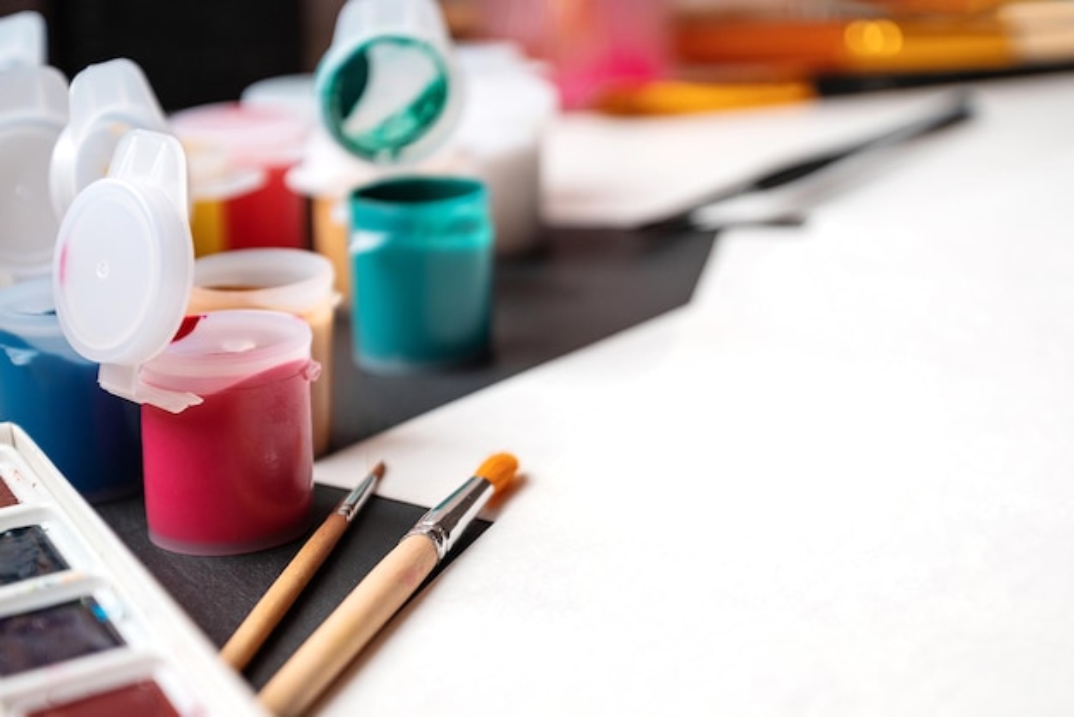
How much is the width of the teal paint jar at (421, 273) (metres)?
About 0.030 meters.

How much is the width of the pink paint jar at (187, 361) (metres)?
About 0.034 meters.

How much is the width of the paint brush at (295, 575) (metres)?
About 0.004 meters.

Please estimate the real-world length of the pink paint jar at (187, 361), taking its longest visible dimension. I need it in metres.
About 0.071 meters.

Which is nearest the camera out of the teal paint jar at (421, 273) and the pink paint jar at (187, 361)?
The pink paint jar.

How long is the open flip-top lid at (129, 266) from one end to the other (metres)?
About 0.043 meters.

